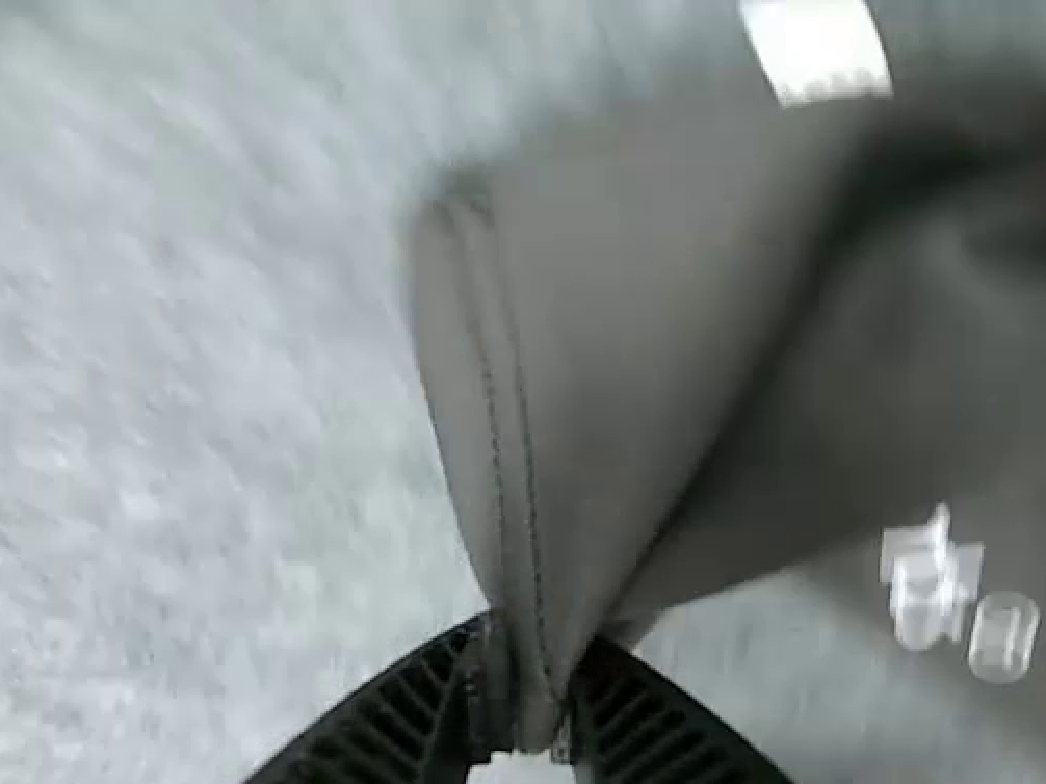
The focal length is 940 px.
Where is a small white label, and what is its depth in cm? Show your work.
Position in the image: (820, 50)
Opposite edges: (757, 54), (881, 40)
Size in pixels = √((881 - 757)² + (54 - 40)²) = 125 px
Physical size ≈ 2.0 cm
Distance = focal length · physical size / size in pixels = 940 · 2.0 / 125 = 15.0 cm
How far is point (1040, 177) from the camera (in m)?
0.16
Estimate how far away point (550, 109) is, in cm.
16.0
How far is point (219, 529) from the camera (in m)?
0.20
